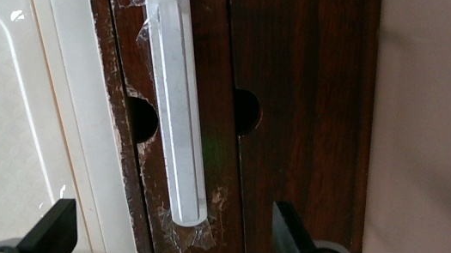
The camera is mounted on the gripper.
Q1. depth from camera for the handle at (176, 119)
A1. It's roughly 22.4 cm from the lens.

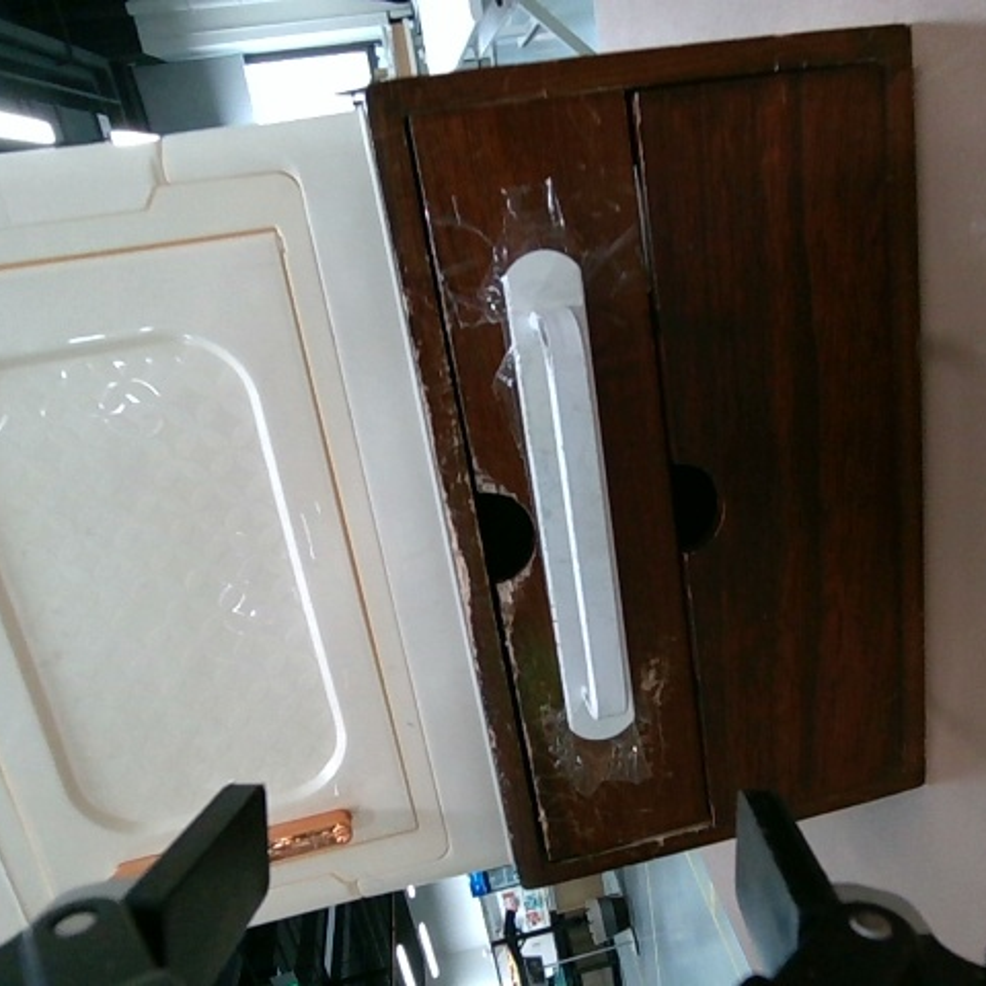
Q2. depth from camera for the drawer at (600, 789)
A2. It's roughly 37.6 cm from the lens.

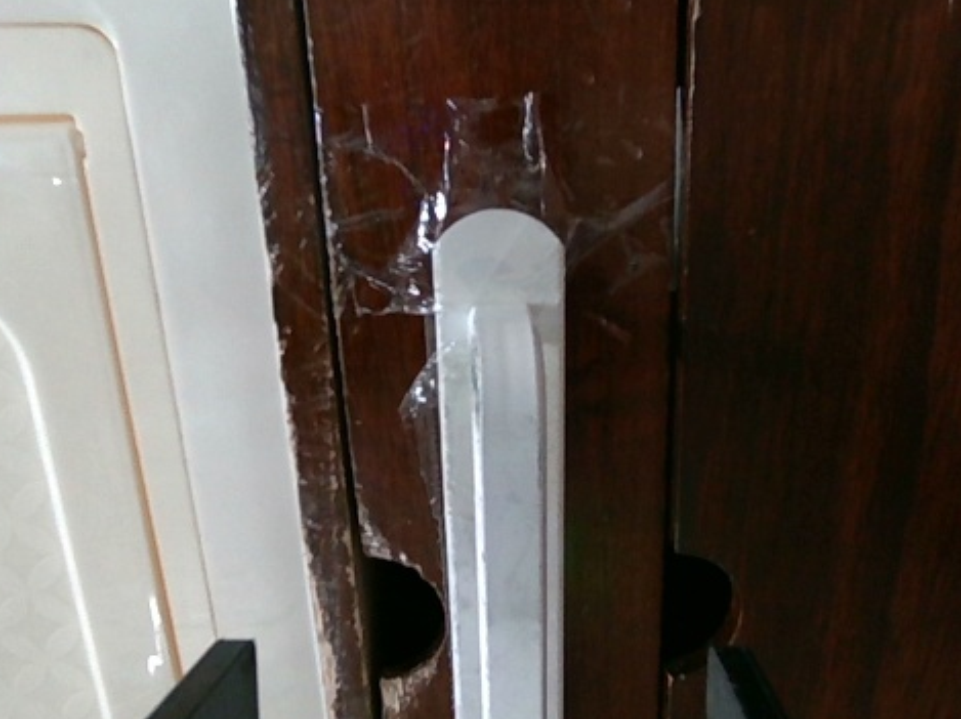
Q3. depth from camera for the handle at (503, 560)
A3. It's roughly 17.2 cm from the lens.

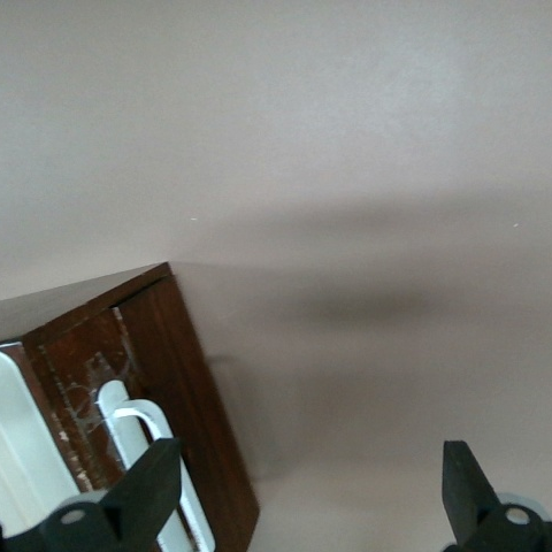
Q4. depth from camera for the white handle at (129, 416)
A4. It's roughly 36.2 cm from the lens.

